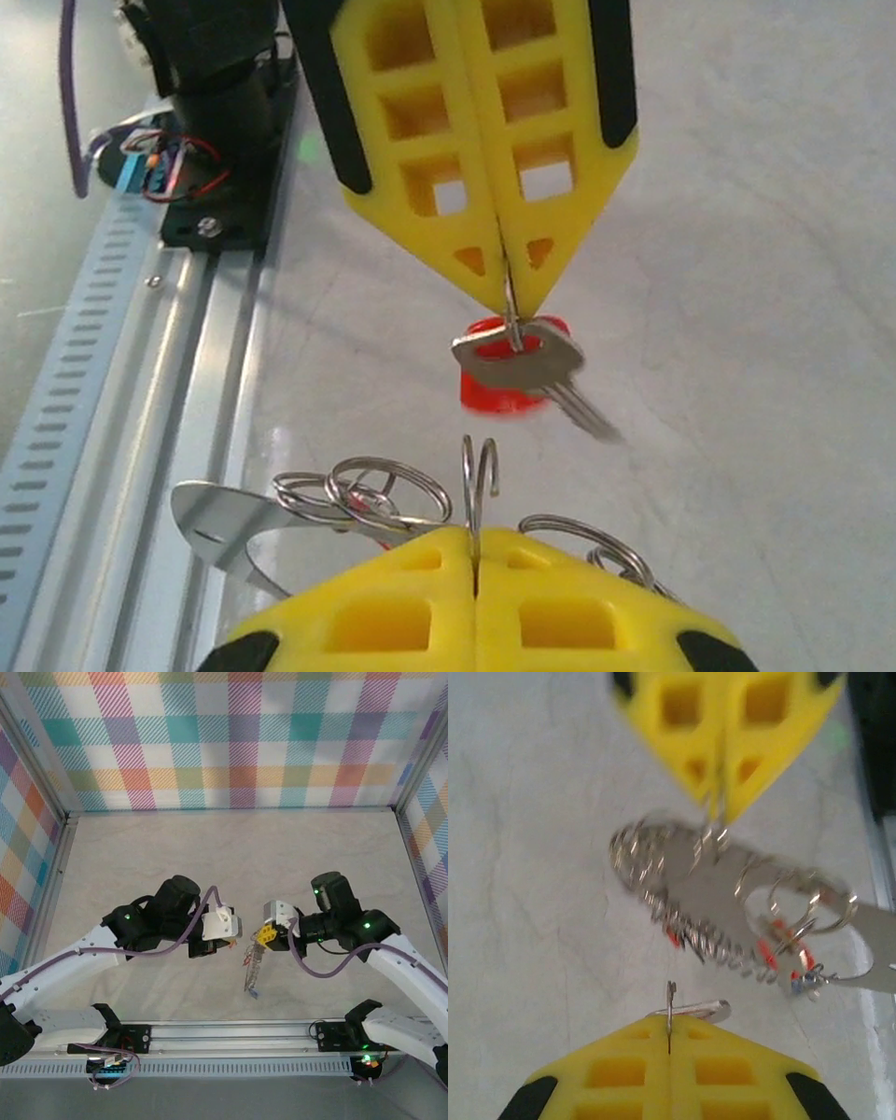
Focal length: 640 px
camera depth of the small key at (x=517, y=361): 5.1 in
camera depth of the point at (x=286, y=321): 15.2 in
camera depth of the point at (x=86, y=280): 16.2 in
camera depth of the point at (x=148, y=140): 18.1 in
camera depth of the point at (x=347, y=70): 3.9 in
